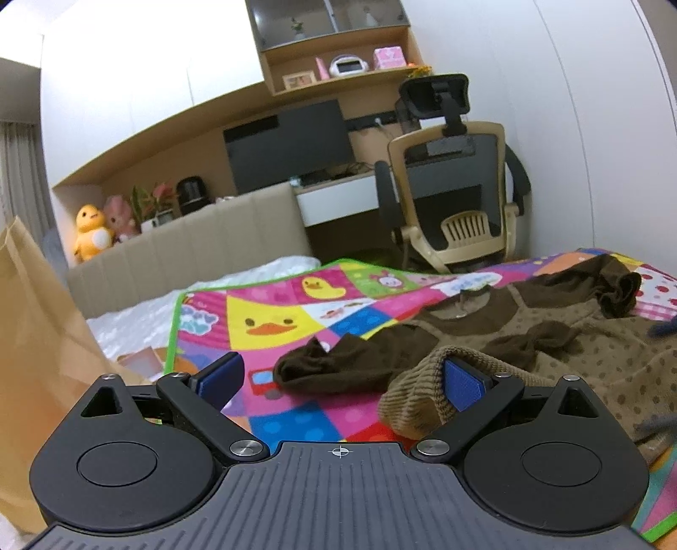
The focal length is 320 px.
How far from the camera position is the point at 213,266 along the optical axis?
4.529 feet

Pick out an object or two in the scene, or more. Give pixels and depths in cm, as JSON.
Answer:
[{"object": "colourful play mat", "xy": [292, 313], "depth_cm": 74.0}, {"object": "brown sweater", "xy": [584, 339], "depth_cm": 30.8}]

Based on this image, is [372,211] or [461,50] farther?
[372,211]

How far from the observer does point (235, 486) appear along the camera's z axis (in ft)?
0.16

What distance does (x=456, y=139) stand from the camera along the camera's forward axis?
0.99m

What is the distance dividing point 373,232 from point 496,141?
2.891 ft

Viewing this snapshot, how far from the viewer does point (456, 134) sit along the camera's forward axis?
3.131ft

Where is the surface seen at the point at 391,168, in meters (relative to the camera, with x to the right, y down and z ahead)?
(0.174, -0.388, 1.076)

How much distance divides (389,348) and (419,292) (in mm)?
227

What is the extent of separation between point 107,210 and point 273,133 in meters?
1.25

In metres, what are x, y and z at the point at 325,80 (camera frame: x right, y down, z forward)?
(-0.096, -1.158, 1.609)

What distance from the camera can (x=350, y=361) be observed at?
1.393 ft

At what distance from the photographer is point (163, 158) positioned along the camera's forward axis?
176.4 centimetres

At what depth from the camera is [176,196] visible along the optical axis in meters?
1.79

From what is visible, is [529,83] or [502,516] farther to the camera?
[529,83]

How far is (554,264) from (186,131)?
75.67 inches

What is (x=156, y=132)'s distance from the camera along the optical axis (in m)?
1.42
